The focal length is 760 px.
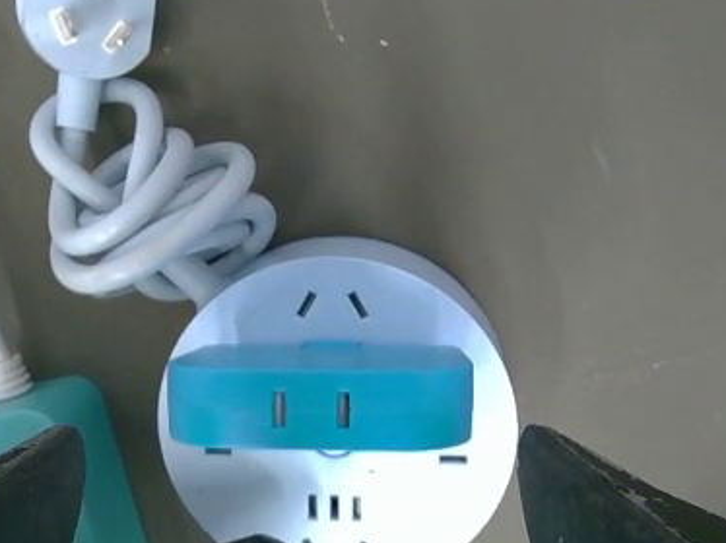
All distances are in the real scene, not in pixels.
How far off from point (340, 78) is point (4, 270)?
4.84 inches

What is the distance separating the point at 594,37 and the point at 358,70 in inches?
2.54

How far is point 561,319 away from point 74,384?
0.502 ft

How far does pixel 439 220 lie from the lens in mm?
226

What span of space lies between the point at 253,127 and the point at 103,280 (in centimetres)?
6.9

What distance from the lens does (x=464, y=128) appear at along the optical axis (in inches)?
8.70

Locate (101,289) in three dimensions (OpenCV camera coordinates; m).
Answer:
(-0.064, 0.005, 0.185)

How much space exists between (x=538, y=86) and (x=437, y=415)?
11.1 cm

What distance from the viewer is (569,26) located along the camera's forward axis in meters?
0.215

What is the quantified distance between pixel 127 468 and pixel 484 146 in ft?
0.508

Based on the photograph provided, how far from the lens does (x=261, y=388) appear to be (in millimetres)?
148

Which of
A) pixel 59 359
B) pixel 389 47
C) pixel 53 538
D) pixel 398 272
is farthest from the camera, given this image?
pixel 59 359

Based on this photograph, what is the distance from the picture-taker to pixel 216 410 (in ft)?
0.489

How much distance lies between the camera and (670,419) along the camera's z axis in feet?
0.757

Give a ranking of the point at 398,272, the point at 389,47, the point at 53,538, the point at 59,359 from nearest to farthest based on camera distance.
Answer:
the point at 53,538 → the point at 398,272 → the point at 389,47 → the point at 59,359

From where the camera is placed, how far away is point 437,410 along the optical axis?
148 millimetres

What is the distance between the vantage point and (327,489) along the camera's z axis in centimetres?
21.2

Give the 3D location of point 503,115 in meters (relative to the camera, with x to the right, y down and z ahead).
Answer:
(0.039, -0.043, 0.220)

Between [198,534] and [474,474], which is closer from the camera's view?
[474,474]

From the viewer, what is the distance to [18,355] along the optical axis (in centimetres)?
23.5

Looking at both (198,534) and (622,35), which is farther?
(198,534)

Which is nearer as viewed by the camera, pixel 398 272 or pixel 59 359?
pixel 398 272

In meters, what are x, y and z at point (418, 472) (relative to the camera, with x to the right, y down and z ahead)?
(0.015, 0.056, 0.209)
